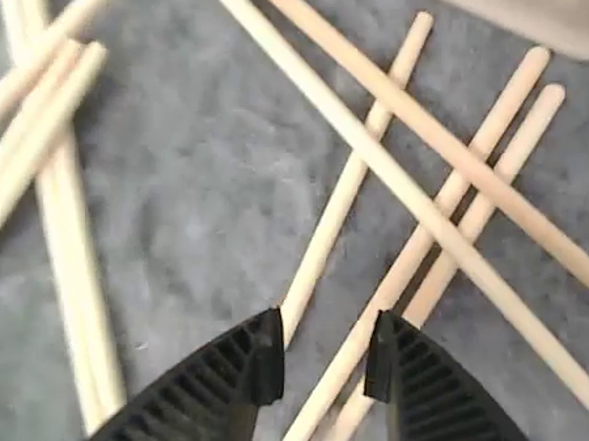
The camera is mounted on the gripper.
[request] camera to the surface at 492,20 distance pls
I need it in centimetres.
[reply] roughly 14.9 cm
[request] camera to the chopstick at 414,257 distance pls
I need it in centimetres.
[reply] roughly 14.9 cm
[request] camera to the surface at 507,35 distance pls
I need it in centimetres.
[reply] roughly 14.9 cm
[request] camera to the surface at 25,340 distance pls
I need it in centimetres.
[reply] roughly 16.5 cm
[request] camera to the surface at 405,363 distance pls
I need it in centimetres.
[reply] roughly 11.2 cm
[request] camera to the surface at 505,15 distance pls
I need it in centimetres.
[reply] roughly 14.7 cm
